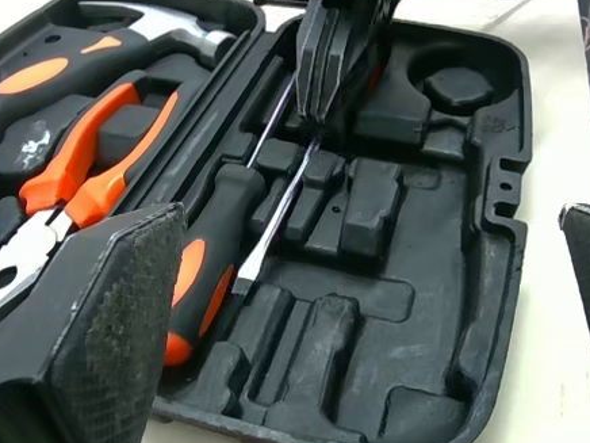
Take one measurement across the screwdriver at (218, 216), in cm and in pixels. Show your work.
True span ~ 1.8 cm
Endpoints: (202, 210), (245, 227)
Apparent span = sqrt((245 - 202)**2 + (227 - 210)**2) = 46 px
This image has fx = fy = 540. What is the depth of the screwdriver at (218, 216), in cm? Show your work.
Depth = focal length * true span / apparent span = 540 * 1.8 / 46 = 21.1 cm
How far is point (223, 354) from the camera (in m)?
0.181
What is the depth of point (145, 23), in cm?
29.7
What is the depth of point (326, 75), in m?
0.236
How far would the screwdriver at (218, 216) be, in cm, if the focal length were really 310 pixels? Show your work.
Depth = focal length * true span / apparent span = 310 * 1.8 / 46 = 12.1 cm
